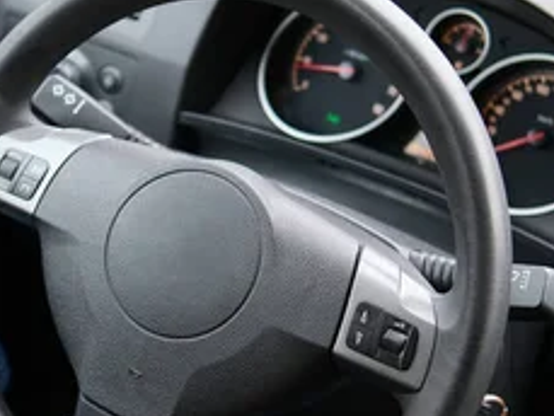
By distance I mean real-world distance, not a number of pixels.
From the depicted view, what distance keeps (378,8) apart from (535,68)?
489 millimetres

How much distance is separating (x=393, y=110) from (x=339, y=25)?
1.66ft

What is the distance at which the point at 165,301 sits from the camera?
1048mm

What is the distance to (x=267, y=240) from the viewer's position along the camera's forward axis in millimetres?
1043

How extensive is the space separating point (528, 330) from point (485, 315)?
38 centimetres

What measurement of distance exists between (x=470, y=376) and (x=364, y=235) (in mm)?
184

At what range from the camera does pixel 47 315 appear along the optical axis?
154 centimetres

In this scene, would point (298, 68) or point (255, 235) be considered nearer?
point (255, 235)

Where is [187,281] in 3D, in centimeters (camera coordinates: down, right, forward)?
(6, -7, 105)

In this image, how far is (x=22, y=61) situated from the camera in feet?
3.72

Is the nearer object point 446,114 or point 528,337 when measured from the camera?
point 446,114

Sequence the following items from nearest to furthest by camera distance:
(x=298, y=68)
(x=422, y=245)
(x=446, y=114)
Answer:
1. (x=446, y=114)
2. (x=422, y=245)
3. (x=298, y=68)

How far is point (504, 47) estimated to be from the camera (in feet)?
4.72

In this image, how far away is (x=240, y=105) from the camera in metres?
1.59

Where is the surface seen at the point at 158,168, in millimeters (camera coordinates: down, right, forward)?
(-33, -99, 1101)

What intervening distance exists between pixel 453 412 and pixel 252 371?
17 centimetres

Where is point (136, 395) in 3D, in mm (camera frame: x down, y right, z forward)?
(150, -112, 1054)

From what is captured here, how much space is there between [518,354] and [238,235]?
409 millimetres

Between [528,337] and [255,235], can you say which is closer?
[255,235]

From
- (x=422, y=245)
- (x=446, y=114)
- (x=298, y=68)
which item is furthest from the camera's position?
(x=298, y=68)

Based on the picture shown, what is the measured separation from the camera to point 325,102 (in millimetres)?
1555

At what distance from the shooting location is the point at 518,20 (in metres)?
1.42

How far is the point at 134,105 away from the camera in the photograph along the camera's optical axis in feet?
5.22
